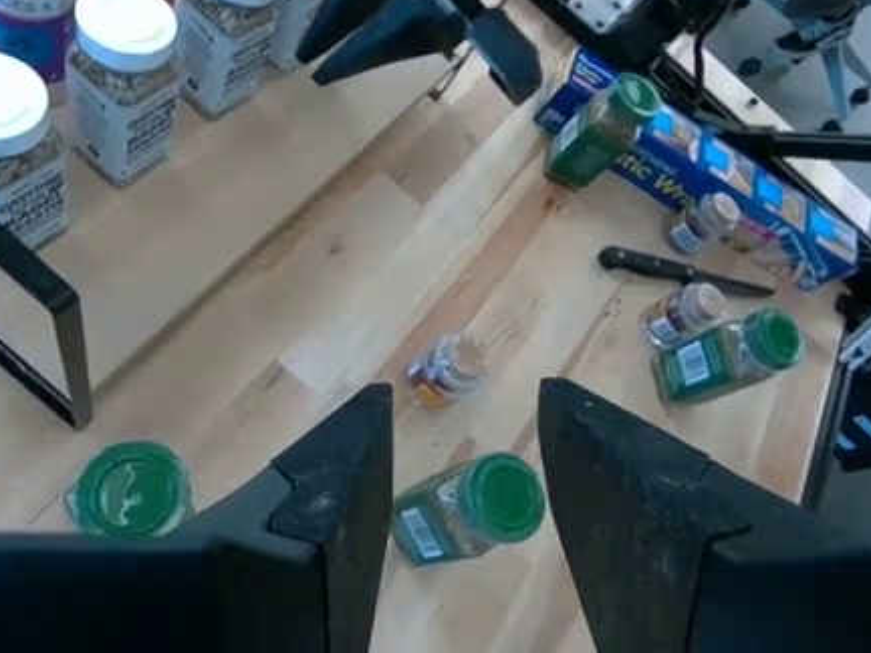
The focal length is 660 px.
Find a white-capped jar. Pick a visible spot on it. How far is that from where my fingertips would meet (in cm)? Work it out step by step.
Where the fingertips would meet: pixel (460, 410), depth ~ 11.0 cm
White-capped jar: pixel (123, 65), depth ~ 30.2 cm
Forward = object depth - fingertip depth = 30.2 - 11.0 = 19.2 cm
Right of the fingertips ~ -13.8 cm
Down from the fingertips ~ -12.6 cm
Distance = sqrt(forward**2 + right**2 + down**2) = sqrt(19.2**2 + (-13.8)**2 + (-12.6)**2) = 26.8 cm
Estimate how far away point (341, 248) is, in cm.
47.8
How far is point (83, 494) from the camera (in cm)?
25.5
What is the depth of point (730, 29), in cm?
250.4
